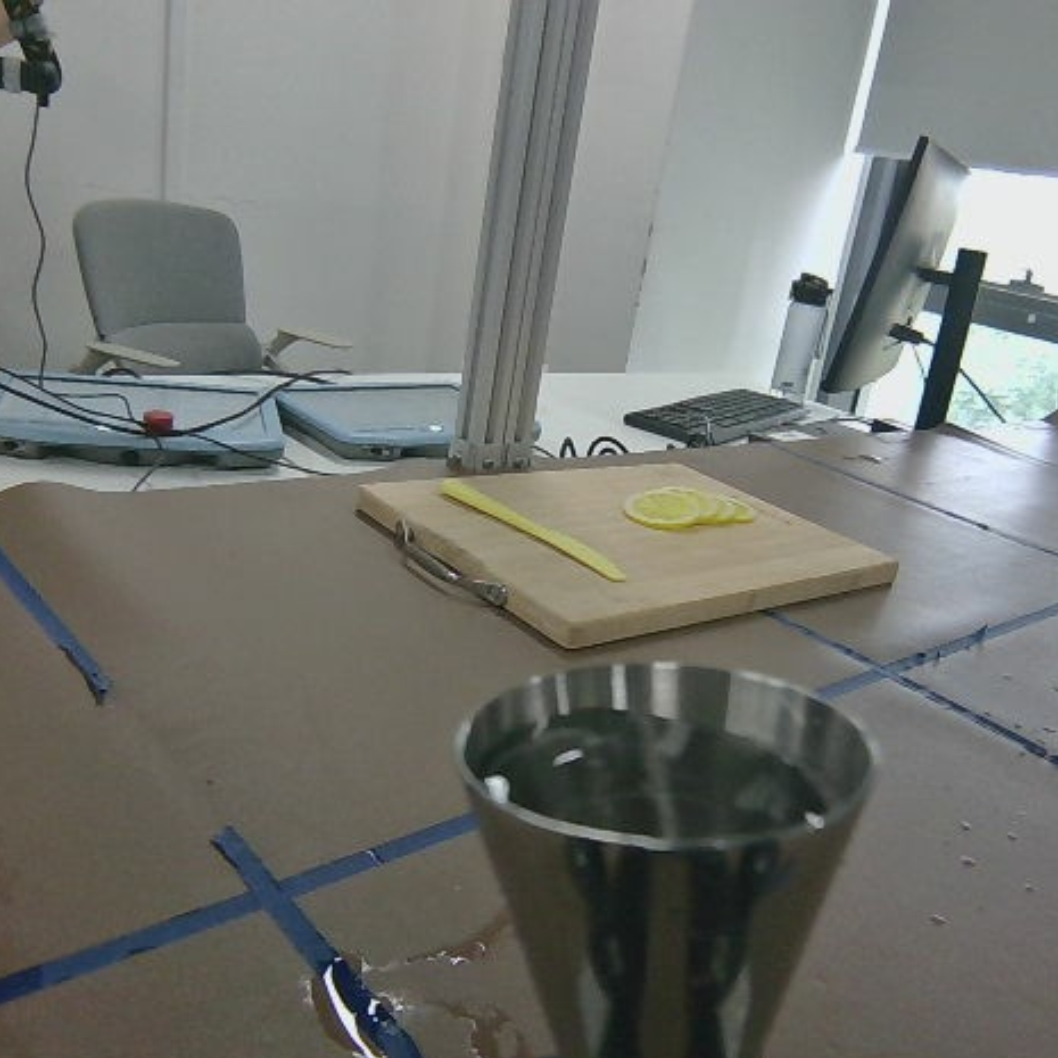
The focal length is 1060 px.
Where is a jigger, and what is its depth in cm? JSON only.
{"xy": [660, 856], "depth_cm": 16.3}
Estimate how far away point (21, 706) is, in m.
0.450
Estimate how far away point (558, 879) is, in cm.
17.1
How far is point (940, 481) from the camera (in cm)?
114.8
